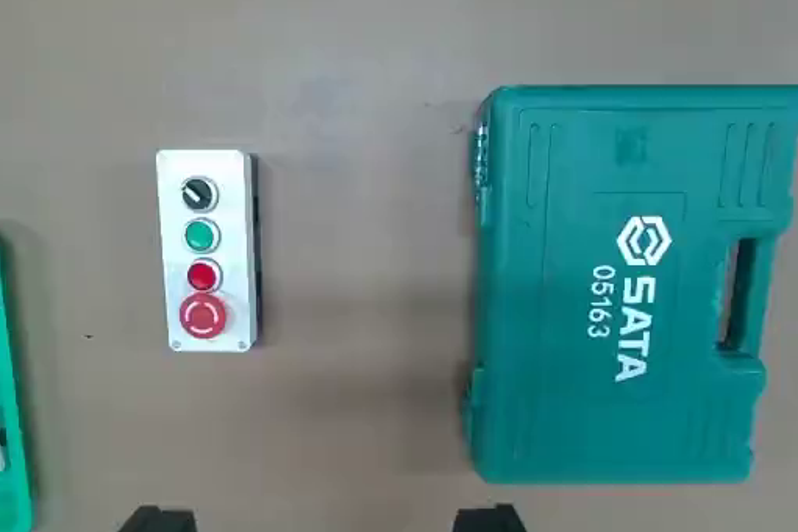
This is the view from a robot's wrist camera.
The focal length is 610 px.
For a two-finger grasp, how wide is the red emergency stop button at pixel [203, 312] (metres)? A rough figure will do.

Somewhere near 0.04m.

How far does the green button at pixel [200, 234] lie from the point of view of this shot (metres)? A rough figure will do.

About 0.49m from the camera.

